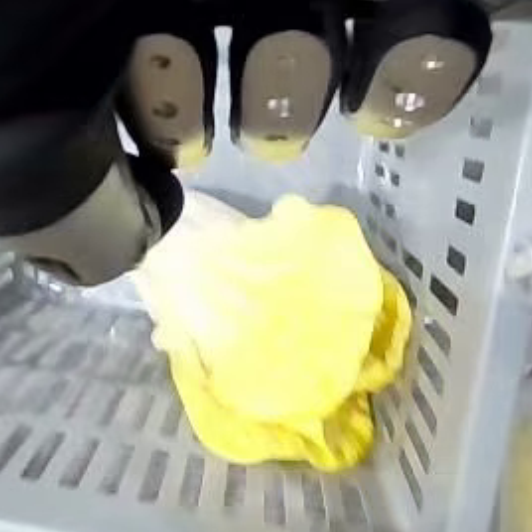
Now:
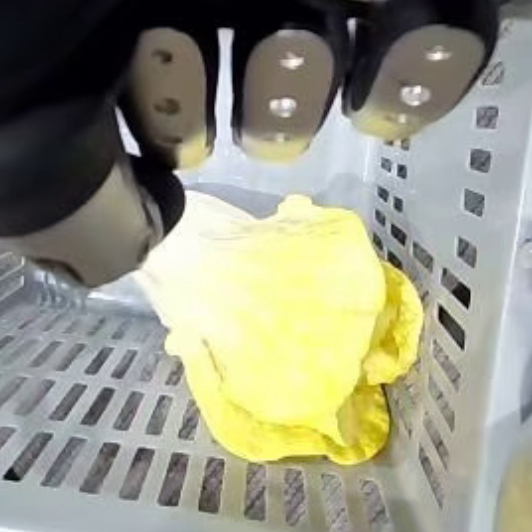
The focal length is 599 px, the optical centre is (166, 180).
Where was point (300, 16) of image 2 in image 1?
on the gripper
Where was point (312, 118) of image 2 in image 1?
on the gripper
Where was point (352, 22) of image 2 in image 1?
on the gripper
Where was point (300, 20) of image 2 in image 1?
on the gripper
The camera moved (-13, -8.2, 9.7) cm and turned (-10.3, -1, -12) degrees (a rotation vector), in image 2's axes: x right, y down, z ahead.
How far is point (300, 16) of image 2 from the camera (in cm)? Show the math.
In image 1: it moves with the camera, so can't triangulate
Depth ~ 7.6 cm
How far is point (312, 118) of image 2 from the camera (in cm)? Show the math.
In image 1: it moves with the camera, so can't triangulate
Depth ~ 9.1 cm
